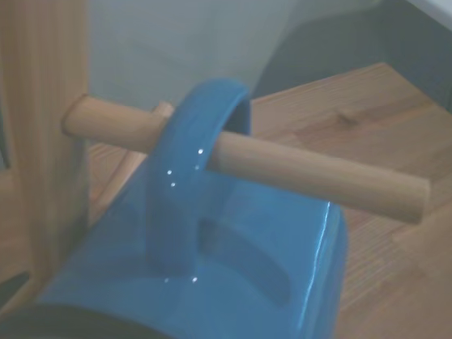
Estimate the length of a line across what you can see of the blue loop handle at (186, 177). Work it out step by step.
True size ≈ 4.7 cm
Opposite edges: (150, 266), (226, 79)
Size in pixels = √((226 - 150)² + (266 - 79)²) = 202 px
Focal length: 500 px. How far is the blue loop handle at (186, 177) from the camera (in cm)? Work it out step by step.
Depth = focal length × true size / size in pixels = 500 × 4.7 / 202 = 11.6 cm
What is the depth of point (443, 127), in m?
0.50
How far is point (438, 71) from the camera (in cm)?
128.7
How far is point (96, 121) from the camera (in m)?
0.11
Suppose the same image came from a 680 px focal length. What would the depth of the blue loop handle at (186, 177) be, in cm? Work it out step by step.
Depth = focal length × true size / size in pixels = 680 × 4.7 / 202 = 15.8 cm
